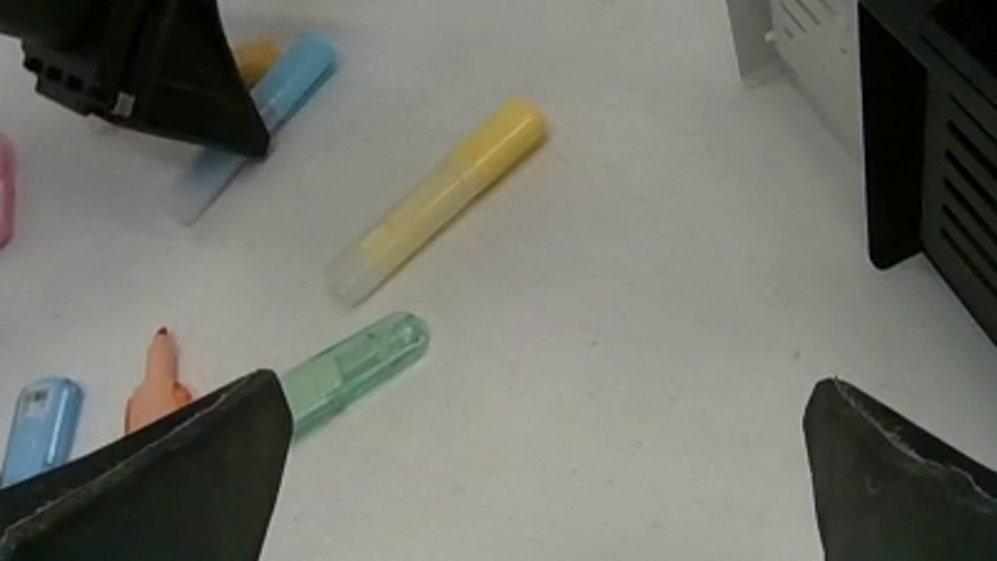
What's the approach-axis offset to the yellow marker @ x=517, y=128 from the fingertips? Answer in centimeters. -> 24.5 cm
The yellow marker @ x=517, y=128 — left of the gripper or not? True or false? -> true
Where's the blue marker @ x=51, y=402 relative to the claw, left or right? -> left
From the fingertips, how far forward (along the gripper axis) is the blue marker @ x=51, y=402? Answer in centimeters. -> 14.6 cm
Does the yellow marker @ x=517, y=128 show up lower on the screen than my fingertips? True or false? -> false
